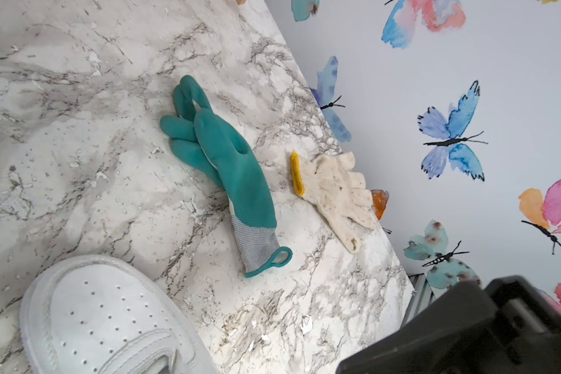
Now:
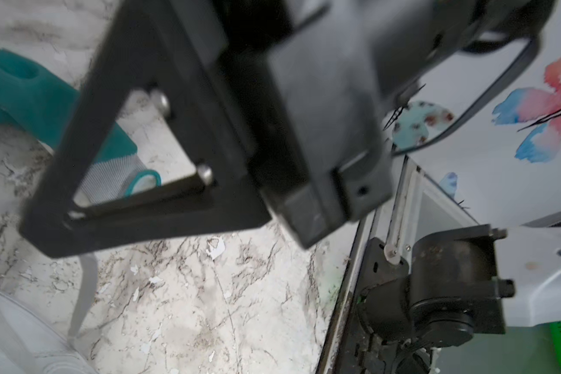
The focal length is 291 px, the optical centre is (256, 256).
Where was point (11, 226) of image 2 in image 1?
[186, 256]
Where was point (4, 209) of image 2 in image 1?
[184, 240]
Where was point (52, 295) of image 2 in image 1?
[199, 326]
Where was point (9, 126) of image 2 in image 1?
[200, 172]
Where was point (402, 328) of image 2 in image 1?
out of view
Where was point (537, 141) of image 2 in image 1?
hidden
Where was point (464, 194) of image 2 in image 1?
hidden
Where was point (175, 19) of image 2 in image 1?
moved
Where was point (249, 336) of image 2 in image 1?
out of view
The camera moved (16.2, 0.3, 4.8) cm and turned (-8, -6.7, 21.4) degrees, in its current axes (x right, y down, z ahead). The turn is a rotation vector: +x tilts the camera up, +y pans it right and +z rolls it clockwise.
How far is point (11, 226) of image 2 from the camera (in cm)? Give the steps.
In image 1: (186, 256)
Lens distortion: small
Without the rotation = (186, 256) rotated by (8, 6.7, -21.4) degrees = (218, 235)
Parallax in x = 218 - 11 = 207 px
Pixels from centre = 218 - 256 = -38 px
Depth = (focal length · move right - pixels from centre · move ahead) / parallax = (291 · 16.2 - (-38) · 4.8) / 207 = (4714.2 - (-182.4)) / 207 = 4896.6 / 207 = 23.7 cm
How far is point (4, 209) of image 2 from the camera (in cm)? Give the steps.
In image 1: (184, 240)
Lens distortion: small
Without the rotation = (184, 240) rotated by (8, 6.7, -21.4) degrees = (210, 221)
Parallax in x = 210 - 4 = 206 px
Pixels from centre = 210 - 256 = -46 px
Depth = (focal length · move right - pixels from centre · move ahead) / parallax = (291 · 16.2 - (-46) · 4.8) / 206 = (4714.2 - (-220.8)) / 206 = 4935 / 206 = 24.0 cm
